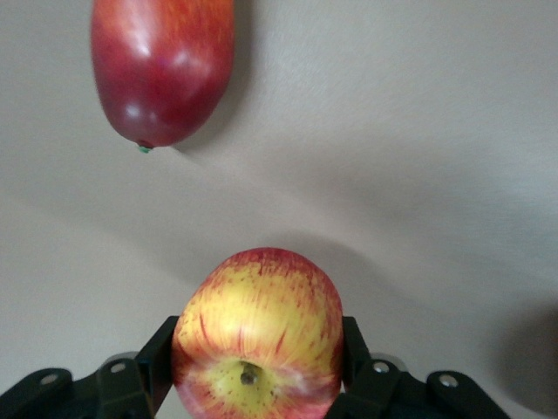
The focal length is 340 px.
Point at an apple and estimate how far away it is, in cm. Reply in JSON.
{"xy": [256, 348], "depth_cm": 11.6}
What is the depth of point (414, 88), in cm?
18.0
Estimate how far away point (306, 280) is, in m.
0.136
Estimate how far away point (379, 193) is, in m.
0.199
